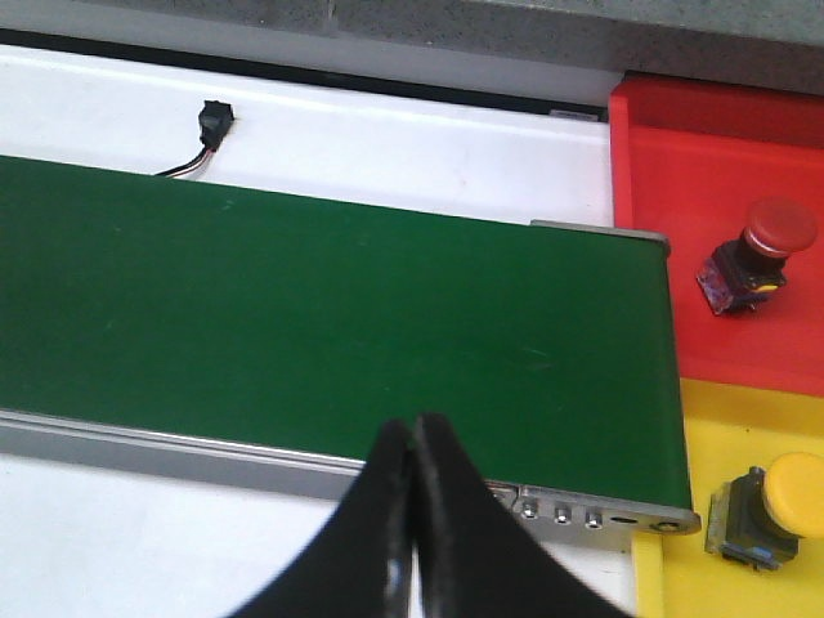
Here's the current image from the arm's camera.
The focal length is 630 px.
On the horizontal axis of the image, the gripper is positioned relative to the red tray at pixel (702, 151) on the left.
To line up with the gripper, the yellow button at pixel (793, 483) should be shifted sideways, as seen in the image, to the left.
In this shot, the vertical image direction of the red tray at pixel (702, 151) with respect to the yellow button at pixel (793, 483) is up.
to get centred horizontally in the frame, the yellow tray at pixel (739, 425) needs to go left.
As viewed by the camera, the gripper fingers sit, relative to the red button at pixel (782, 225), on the left.
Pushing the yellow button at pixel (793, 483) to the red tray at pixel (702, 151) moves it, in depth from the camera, farther
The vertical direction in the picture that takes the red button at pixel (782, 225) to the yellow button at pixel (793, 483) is down.
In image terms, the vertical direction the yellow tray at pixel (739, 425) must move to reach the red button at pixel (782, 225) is up.
